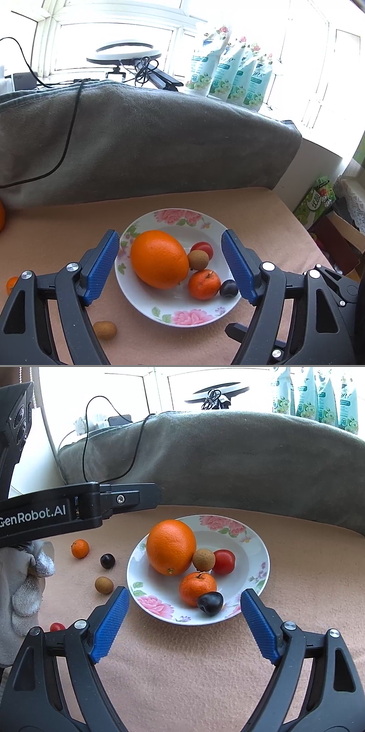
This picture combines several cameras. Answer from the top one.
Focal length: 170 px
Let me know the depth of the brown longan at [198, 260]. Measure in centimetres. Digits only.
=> 19.7
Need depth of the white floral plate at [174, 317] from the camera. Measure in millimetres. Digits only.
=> 146
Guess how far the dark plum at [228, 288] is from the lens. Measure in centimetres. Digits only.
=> 17.2
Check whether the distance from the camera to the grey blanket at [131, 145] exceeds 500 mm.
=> No.
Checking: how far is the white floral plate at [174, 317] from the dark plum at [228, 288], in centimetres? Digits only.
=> 7.2
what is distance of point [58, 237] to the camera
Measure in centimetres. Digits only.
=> 20.0
